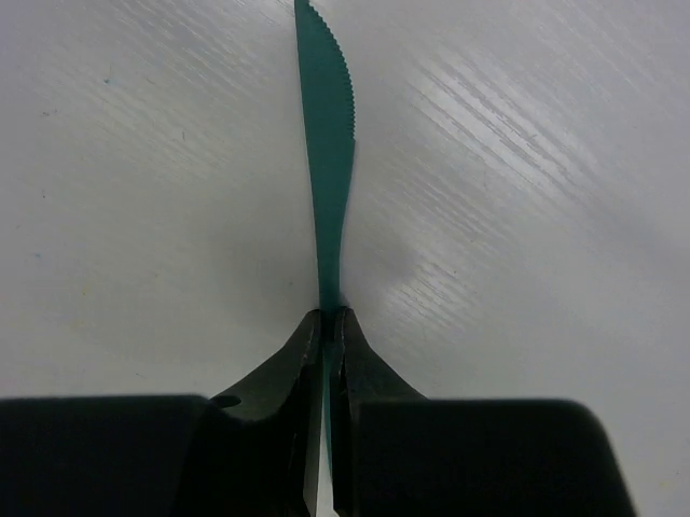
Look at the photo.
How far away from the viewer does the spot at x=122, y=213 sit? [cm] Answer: It's roughly 13.2 centimeters from the lens.
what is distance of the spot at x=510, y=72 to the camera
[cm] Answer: Looks like 11.5 centimeters.
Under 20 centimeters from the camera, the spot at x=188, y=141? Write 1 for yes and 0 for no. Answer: 1
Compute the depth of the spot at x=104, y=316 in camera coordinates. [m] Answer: About 0.149 meters.
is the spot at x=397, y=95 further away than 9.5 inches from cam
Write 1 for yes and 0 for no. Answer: 0
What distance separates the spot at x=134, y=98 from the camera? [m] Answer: Looks like 0.117 meters.
